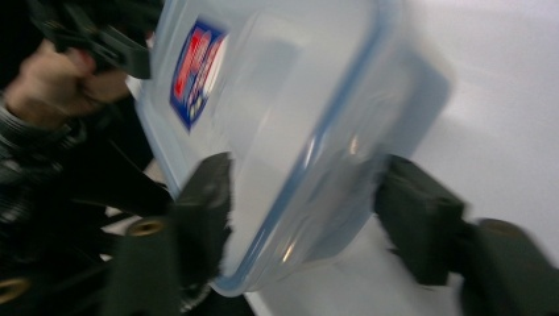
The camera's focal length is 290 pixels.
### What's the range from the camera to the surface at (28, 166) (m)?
0.347 meters.

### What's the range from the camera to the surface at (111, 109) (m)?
0.393 meters.

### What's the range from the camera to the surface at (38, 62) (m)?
0.276 meters.

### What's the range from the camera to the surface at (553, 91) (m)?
0.123 meters.

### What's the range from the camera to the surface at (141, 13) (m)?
0.248 meters.

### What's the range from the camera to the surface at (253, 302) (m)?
0.172 meters.

